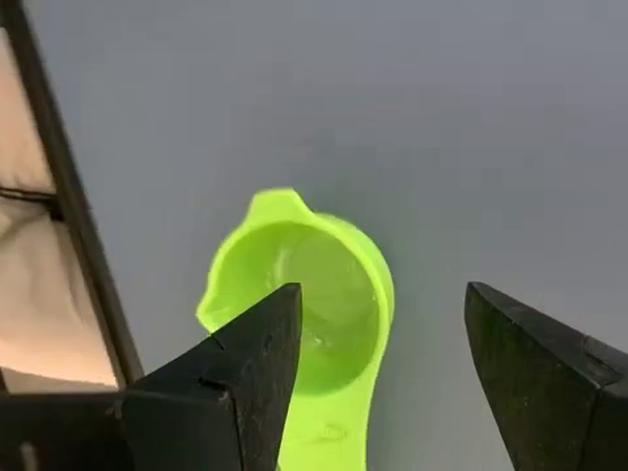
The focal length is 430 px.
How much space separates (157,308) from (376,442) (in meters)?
0.115

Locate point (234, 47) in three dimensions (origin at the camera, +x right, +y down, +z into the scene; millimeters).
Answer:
(-30, -72, 168)

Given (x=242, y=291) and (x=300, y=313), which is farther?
(x=242, y=291)

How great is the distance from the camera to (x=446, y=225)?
145 millimetres

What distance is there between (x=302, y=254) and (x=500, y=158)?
7.6 centimetres

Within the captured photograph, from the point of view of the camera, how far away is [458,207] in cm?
14.2

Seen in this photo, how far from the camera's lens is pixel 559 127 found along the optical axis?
12.6cm

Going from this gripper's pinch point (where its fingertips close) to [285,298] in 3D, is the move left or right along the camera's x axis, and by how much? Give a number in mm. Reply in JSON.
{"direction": "left", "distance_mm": 27}

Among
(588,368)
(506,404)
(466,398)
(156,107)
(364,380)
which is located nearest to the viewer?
(588,368)

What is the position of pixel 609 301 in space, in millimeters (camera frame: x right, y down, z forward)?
(93, 21, 127)

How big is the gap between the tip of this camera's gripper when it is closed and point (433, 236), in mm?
49

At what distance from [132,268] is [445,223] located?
14.5cm

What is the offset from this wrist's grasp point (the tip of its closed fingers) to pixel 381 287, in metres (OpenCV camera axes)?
(-0.001, -0.004, 0.018)

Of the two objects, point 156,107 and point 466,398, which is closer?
point 466,398

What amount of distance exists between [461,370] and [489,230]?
52 mm

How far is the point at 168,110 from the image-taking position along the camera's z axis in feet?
0.609

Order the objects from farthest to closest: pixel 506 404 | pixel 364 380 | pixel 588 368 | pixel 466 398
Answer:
pixel 466 398 → pixel 364 380 → pixel 506 404 → pixel 588 368

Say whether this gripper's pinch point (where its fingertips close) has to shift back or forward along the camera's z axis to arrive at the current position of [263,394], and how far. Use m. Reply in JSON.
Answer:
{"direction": "back", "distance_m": 0.034}

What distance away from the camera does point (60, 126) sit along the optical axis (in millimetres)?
213

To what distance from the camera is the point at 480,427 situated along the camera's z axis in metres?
0.150

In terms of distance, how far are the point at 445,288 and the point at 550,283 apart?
34mm

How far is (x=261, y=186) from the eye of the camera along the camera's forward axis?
6.80 inches

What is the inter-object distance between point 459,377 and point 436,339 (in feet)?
0.053

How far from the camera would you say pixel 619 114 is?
0.388 ft

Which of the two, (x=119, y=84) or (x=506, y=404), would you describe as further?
(x=119, y=84)

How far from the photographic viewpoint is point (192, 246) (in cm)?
19.1

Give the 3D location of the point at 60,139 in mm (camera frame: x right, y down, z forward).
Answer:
(-117, -45, 212)
